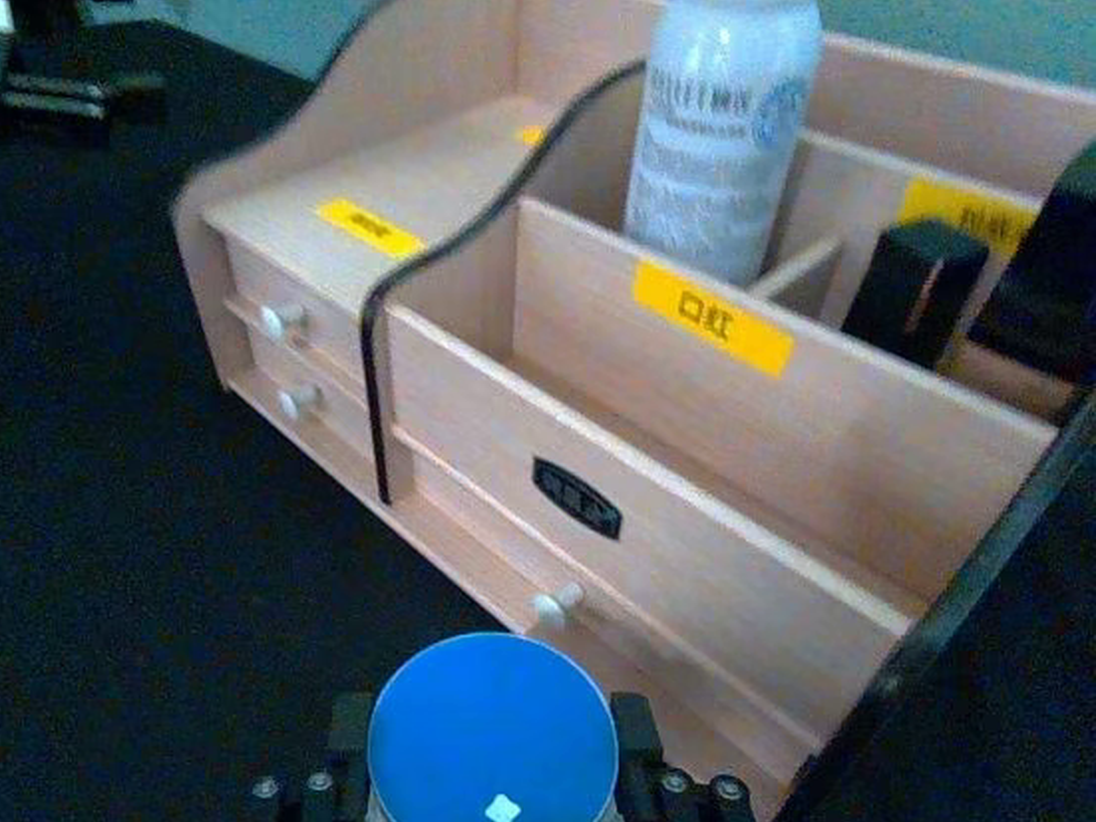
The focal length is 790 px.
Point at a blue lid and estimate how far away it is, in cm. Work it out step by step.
Position in the image: (492, 749)
Opposite edges: (368, 752), (617, 752)
Span in the image = 617 - 368 = 249 px
Actual span ≈ 4.7 cm
Distance = focal length · actual span / span in the image = 790 · 4.7 / 249 = 14.9 cm
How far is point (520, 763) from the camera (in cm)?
14.8
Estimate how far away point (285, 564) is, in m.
0.28
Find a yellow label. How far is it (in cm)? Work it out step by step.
Position in the image: (691, 307)
Opposite edges: (634, 279), (787, 360)
Span in the image = √((787 - 634)² + (360 - 279)²) = 173 px
Actual span ≈ 5.0 cm
Distance = focal length · actual span / span in the image = 790 · 5.0 / 173 = 22.8 cm
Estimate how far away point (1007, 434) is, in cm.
17.0
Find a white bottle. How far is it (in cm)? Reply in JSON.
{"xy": [730, 72], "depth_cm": 19.5}
